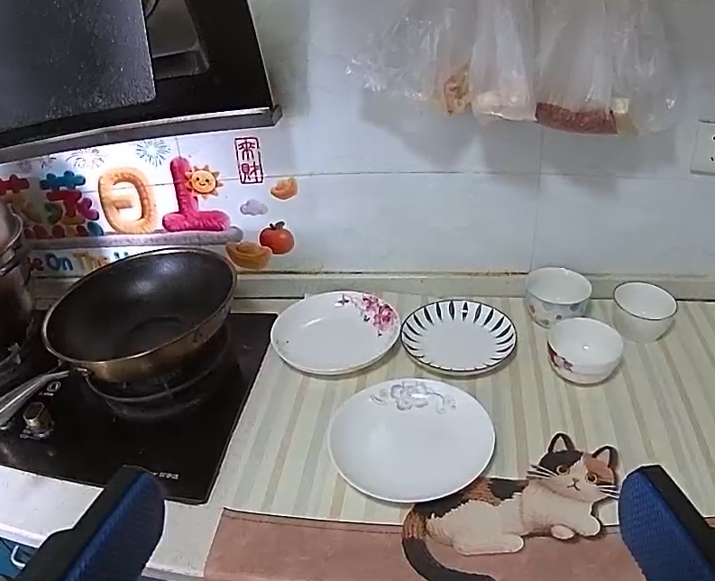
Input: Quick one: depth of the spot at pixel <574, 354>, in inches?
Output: 30.6 in
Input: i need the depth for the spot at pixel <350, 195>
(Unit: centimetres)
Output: 90.1 cm
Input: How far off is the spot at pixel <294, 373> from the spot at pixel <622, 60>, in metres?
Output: 0.659 m
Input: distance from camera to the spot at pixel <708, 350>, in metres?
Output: 0.784 m
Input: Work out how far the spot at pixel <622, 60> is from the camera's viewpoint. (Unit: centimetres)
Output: 63.5 cm
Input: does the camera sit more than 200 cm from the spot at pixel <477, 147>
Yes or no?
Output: no
